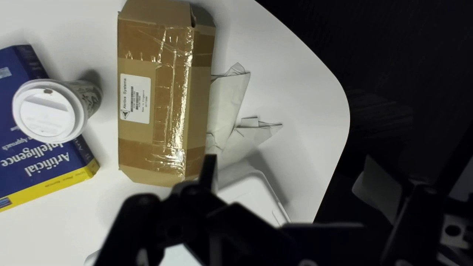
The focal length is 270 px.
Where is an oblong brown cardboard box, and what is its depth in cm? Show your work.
Position in the image: (166, 96)
Endpoints: (118, 93), (209, 93)
Size in the image = 209 - 118 = 91 px
Actual size ≈ 14.4 cm
Distance from the camera = focal length * actual size / size in the image = 270 * 14.4 / 91 = 42.7 cm
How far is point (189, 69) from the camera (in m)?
0.408
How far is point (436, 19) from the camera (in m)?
1.219
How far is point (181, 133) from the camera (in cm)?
44.0
